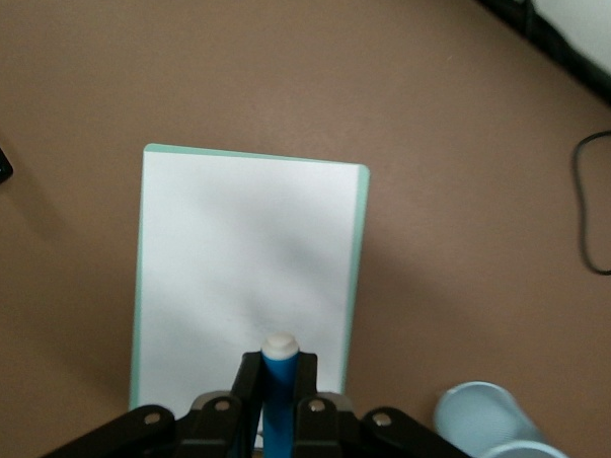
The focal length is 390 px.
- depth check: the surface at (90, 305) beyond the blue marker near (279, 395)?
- yep
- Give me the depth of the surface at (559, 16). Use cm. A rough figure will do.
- 36 cm
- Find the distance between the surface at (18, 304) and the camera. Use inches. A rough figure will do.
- 16 in
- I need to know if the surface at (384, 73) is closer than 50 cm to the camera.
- yep
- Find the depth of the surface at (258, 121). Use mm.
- 379 mm
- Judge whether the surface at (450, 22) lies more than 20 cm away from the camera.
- yep
